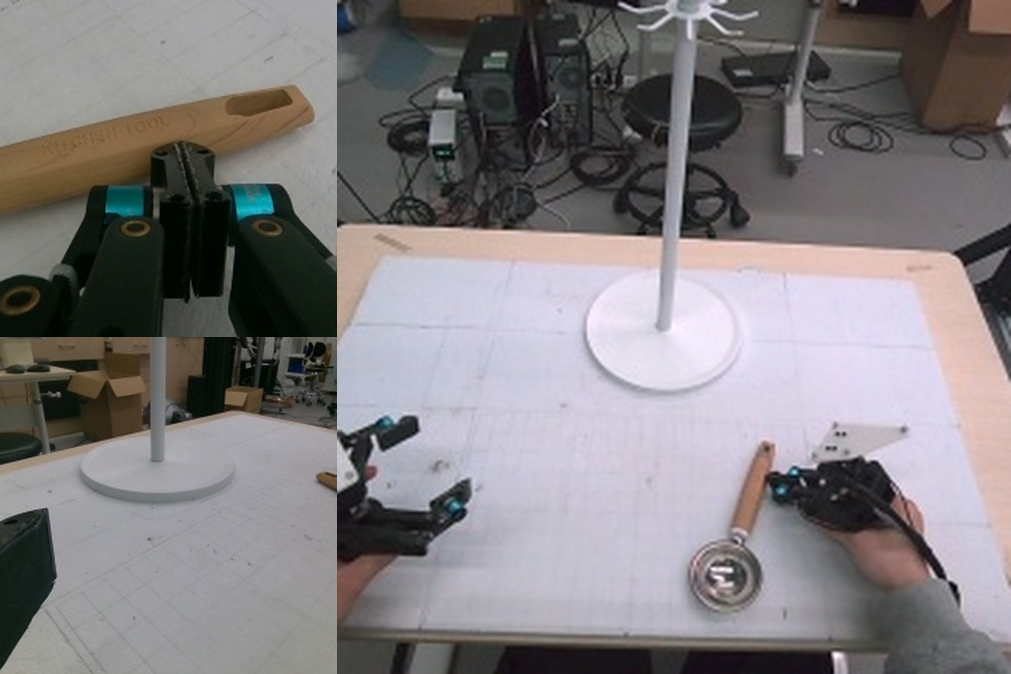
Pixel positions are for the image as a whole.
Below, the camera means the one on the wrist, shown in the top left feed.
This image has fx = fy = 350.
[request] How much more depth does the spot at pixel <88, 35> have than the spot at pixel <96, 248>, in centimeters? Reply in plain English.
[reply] It's 8.0 cm farther away.
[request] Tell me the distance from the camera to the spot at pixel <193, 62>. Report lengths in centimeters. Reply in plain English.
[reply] About 13.9 cm.
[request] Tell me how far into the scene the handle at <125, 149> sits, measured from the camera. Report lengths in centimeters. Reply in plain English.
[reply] It's roughly 9.2 cm from the lens.
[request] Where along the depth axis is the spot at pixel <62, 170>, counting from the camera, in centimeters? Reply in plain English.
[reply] Estimated at 10.0 cm.
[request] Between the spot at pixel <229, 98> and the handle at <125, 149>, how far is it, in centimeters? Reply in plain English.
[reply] I'd say 3.2 cm.
